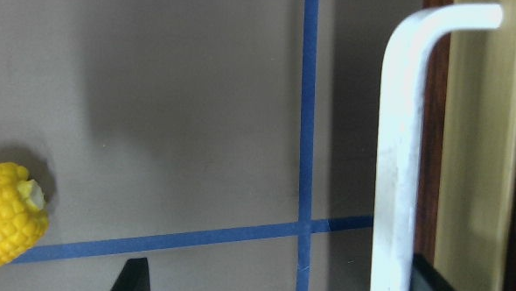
**Is the white bar handle at pixel (412, 42) sitting left or right of the fingertips? Tell me briefly.**
Looks like right.

**camera view, up or down, to get the fingers pointed at the white bar handle at pixel (412, 42)
Tell me briefly.**
Move up in the image.

**Say the depth of the white bar handle at pixel (412, 42). Tell me briefly.**
Maybe 12.9 cm.

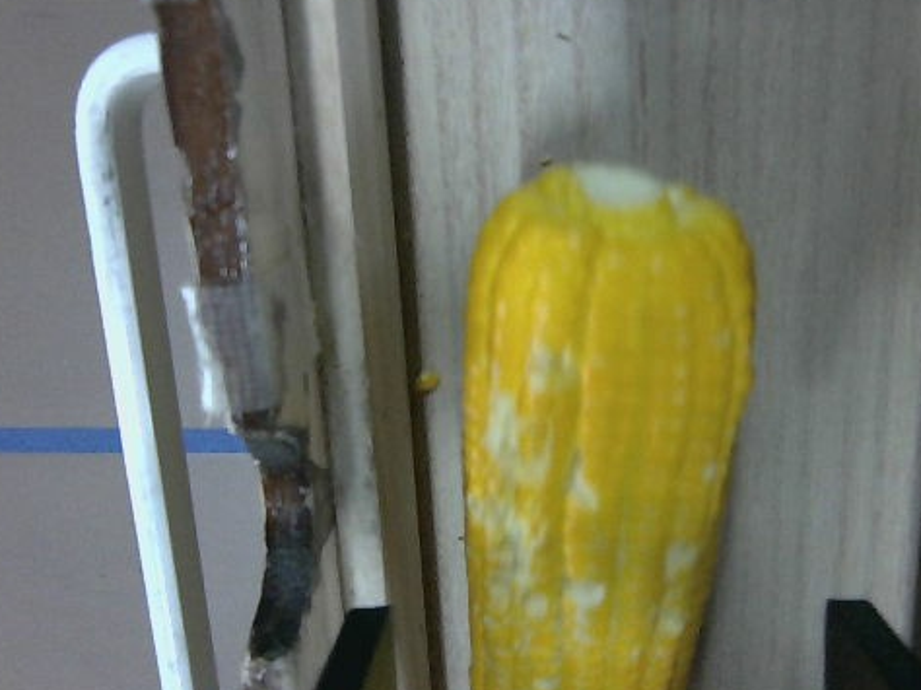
**Is the white bar handle at pixel (117, 84) sitting left or right of the fingertips? Tell me briefly.**
Looks like left.

**camera view, up or down, to get the fingers pointed at the white bar handle at pixel (117, 84)
Tell me briefly.**
Move up in the image.

**Say the depth of the white bar handle at pixel (117, 84). Tell me briefly.**
Maybe 16.7 cm.

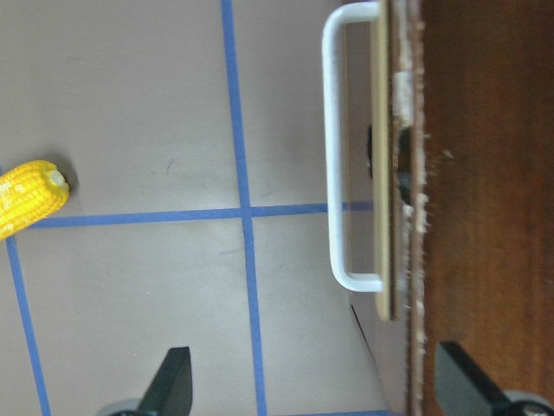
**Is the white bar handle at pixel (352, 281) sitting left or right of the fingertips? Tell me briefly.**
Looks like right.

**Say the depth of the white bar handle at pixel (352, 281). Tell me briefly.**
Maybe 25.0 cm.

